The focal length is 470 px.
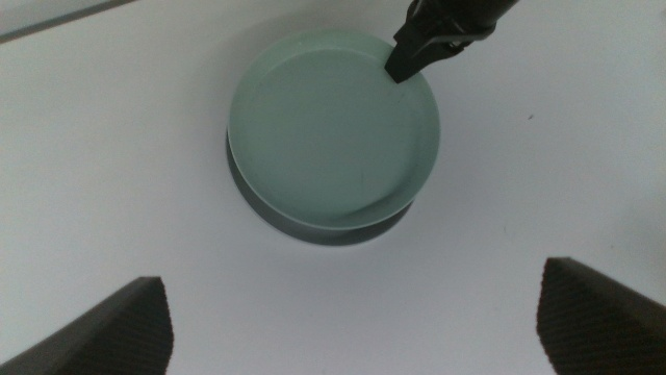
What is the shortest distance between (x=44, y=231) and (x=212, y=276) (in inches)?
5.29

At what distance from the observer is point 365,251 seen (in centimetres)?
42.7

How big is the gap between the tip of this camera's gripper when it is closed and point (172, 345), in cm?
4.7

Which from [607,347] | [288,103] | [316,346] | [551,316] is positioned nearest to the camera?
[607,347]

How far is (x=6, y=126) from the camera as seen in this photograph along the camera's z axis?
394mm

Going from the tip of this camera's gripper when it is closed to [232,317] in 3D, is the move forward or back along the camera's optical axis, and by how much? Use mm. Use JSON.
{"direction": "forward", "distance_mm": 263}

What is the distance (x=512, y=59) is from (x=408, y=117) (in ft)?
0.583

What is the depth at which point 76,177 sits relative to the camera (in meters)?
0.393

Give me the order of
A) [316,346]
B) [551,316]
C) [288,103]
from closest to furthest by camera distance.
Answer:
[551,316], [316,346], [288,103]

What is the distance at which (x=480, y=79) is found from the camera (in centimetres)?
53.4

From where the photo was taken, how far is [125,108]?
0.426 meters

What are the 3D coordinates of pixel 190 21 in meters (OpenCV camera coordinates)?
(-0.149, -0.171, 0.480)

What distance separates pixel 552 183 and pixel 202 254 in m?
0.367

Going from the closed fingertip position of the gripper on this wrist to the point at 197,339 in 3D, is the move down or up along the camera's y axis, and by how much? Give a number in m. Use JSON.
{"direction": "down", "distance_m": 0.088}

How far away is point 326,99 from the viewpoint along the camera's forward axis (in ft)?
1.505

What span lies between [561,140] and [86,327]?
21.31 inches

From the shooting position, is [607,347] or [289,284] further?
[289,284]

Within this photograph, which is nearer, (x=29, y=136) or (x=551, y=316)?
(x=551, y=316)

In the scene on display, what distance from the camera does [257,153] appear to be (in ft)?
1.401

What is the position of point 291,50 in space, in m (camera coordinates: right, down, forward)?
(-0.045, -0.136, 0.461)

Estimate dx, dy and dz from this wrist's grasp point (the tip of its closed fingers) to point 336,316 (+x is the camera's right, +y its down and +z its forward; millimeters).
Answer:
(-5, 79, 283)

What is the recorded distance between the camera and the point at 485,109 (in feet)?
1.711

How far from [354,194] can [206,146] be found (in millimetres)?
142

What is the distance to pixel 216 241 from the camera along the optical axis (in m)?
0.400

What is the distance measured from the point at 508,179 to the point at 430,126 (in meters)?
0.109

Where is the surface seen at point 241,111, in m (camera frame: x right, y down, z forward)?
(-0.089, -0.072, 0.434)

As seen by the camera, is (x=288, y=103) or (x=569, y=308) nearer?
(x=569, y=308)
